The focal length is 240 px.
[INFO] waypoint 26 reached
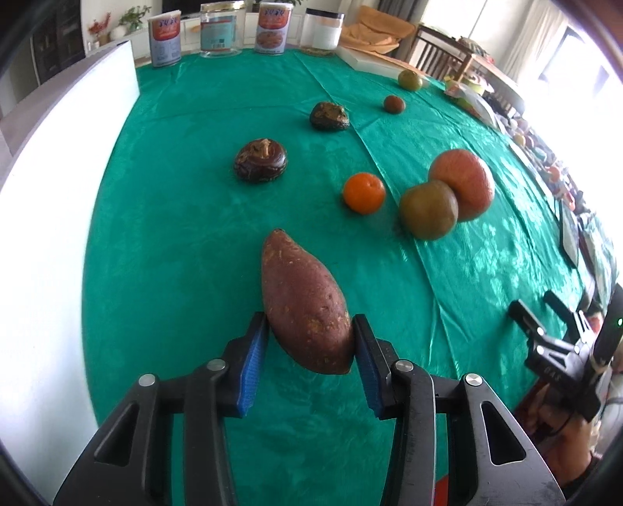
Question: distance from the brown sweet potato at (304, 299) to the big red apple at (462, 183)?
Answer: ~15.6 centimetres

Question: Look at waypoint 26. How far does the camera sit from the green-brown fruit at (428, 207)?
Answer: ~15.2 centimetres

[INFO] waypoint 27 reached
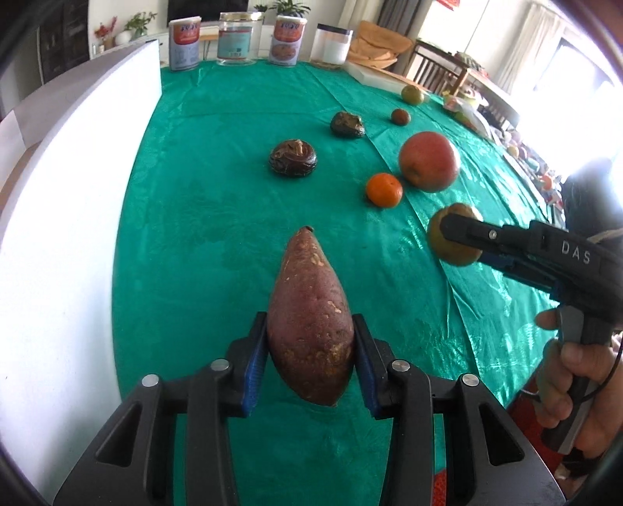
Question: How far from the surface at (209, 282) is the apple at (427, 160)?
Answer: ~21.3 centimetres

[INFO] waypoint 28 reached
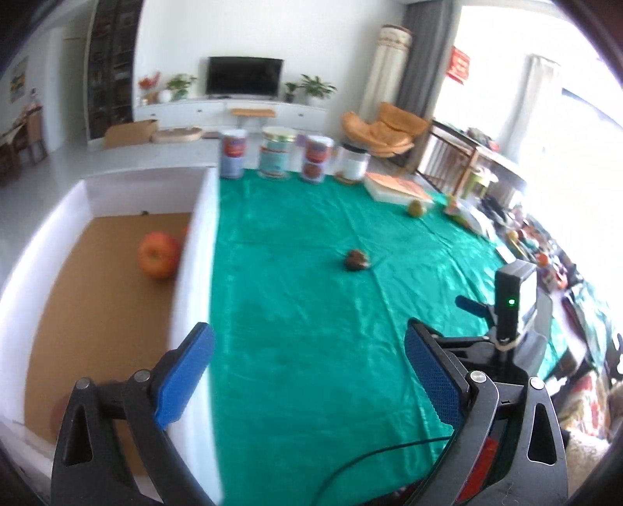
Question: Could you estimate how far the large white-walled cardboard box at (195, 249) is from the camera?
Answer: ~22.8 centimetres

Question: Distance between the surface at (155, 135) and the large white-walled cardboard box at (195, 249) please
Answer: ~269.3 centimetres

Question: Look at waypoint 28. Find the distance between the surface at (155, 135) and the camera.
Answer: ~198.7 centimetres

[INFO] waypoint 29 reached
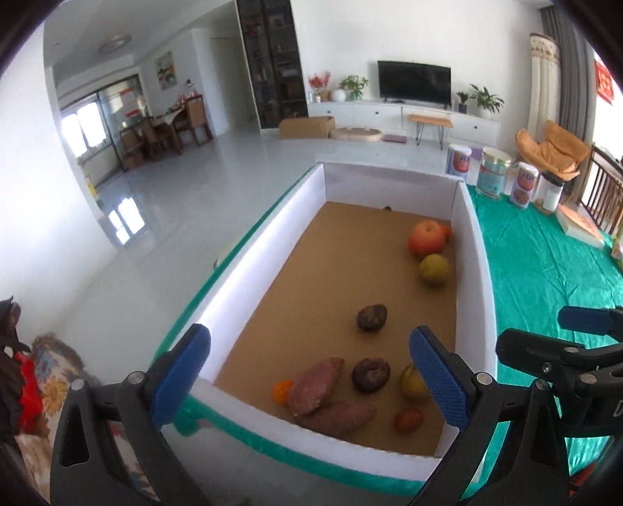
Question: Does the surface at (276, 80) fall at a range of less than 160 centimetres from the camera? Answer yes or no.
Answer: No

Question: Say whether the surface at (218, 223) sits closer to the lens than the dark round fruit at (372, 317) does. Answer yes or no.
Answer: No

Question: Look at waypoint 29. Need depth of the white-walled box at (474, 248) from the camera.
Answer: ~25.9 centimetres

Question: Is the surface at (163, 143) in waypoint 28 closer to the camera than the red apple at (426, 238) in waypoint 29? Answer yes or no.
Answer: No

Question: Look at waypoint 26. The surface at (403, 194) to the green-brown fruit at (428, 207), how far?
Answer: ~2.5 centimetres

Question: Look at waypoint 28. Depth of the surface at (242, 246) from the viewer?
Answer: ~38.7 centimetres

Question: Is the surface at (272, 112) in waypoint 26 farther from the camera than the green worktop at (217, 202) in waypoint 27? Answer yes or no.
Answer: Yes

